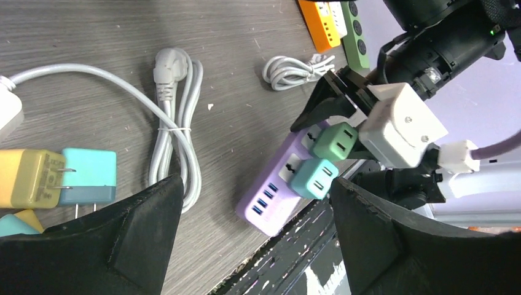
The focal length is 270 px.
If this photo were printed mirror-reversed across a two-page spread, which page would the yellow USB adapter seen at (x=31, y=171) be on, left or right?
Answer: right
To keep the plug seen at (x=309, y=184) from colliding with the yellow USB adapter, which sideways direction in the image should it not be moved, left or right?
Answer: left
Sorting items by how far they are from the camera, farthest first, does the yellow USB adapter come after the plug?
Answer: yes
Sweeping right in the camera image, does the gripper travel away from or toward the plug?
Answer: toward
